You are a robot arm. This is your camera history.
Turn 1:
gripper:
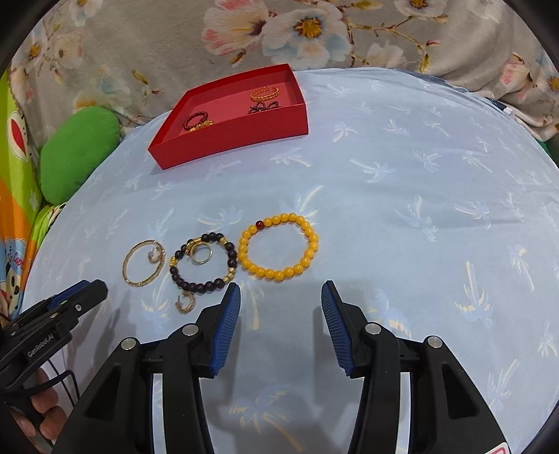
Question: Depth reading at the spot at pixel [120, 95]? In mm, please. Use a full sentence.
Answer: By my estimate, the spot at pixel [120, 95] is 427 millimeters from the camera.

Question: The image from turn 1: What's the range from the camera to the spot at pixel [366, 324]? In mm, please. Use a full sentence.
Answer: From the lens, the spot at pixel [366, 324] is about 80 millimeters away.

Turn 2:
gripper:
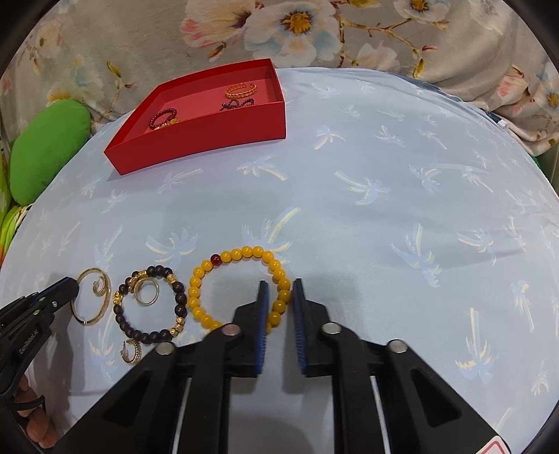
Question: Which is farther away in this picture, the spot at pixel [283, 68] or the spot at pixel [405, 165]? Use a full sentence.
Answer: Depth comparison of the spot at pixel [283, 68] and the spot at pixel [405, 165]: the farther is the spot at pixel [283, 68].

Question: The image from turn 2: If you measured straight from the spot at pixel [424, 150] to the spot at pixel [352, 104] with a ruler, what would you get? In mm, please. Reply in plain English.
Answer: Straight-line distance, the spot at pixel [424, 150] to the spot at pixel [352, 104]: 145 millimeters.

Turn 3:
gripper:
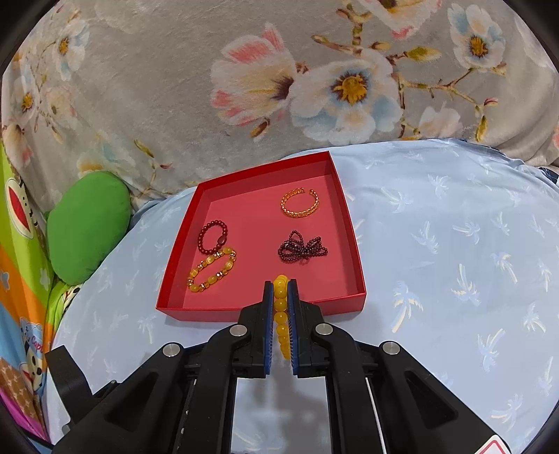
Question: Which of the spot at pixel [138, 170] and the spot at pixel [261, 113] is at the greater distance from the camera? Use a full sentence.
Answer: Of the spot at pixel [138, 170] and the spot at pixel [261, 113], the more remote from the camera is the spot at pixel [138, 170].

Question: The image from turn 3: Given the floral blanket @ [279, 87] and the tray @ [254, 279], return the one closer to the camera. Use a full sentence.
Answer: In the depth comparison of the floral blanket @ [279, 87] and the tray @ [254, 279], the closer one is the tray.

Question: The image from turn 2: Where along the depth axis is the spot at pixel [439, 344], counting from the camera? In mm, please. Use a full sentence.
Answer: The distance between the lens and the spot at pixel [439, 344] is 93 millimeters.

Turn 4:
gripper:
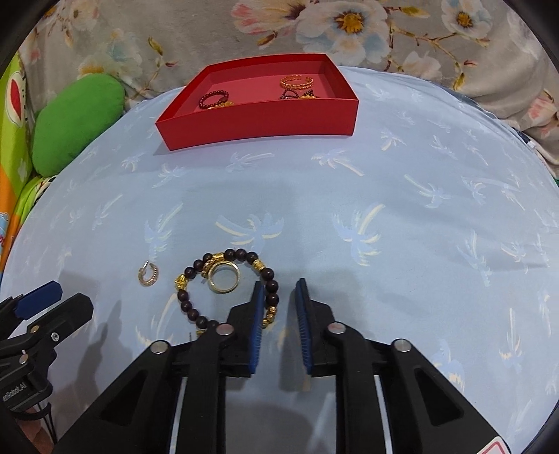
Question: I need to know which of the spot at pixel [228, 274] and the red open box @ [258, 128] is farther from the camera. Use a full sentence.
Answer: For the spot at pixel [228, 274] versus the red open box @ [258, 128], the deeper object is the red open box @ [258, 128].

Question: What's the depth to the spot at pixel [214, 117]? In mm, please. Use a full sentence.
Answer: In camera coordinates, the spot at pixel [214, 117] has a depth of 208 millimeters.

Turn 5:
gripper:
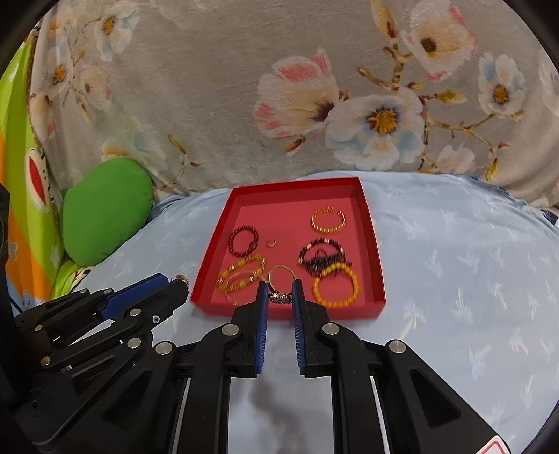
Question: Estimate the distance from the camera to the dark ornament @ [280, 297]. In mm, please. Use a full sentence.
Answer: The distance from the camera to the dark ornament @ [280, 297] is 117 millimeters.

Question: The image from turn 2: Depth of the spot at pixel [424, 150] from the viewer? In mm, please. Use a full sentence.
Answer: By my estimate, the spot at pixel [424, 150] is 217 millimeters from the camera.

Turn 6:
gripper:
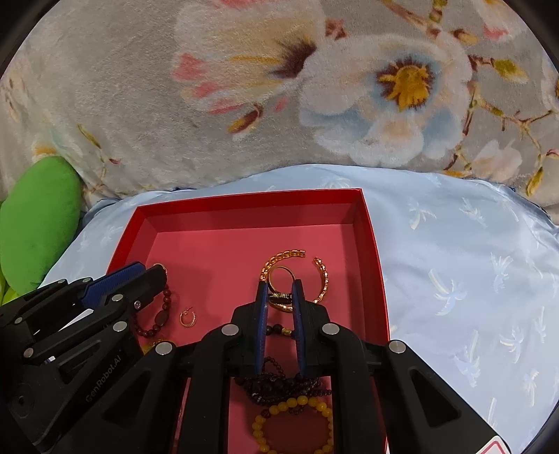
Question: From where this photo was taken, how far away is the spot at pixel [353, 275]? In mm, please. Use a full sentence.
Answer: Relative to the camera, the spot at pixel [353, 275] sits at a depth of 179 millimeters.

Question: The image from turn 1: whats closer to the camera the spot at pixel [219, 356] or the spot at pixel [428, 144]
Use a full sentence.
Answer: In the comparison between the spot at pixel [219, 356] and the spot at pixel [428, 144], the closer to the camera is the spot at pixel [219, 356].

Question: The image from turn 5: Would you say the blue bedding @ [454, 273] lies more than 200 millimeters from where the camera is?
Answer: Yep

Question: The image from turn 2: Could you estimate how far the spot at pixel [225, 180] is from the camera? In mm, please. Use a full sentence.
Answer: The distance from the camera to the spot at pixel [225, 180] is 194 millimeters.

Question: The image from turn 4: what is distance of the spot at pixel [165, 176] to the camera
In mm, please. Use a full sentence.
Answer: The spot at pixel [165, 176] has a depth from the camera of 203 millimeters.

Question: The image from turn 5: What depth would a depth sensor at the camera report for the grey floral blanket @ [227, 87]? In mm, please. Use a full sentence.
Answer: The estimated depth of the grey floral blanket @ [227, 87] from the camera is 346 millimeters.

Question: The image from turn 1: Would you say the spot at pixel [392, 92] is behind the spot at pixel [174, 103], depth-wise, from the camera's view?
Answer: Nope

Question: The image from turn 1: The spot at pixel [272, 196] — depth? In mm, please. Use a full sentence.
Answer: Seen from the camera, the spot at pixel [272, 196] lies at a depth of 210 millimeters.

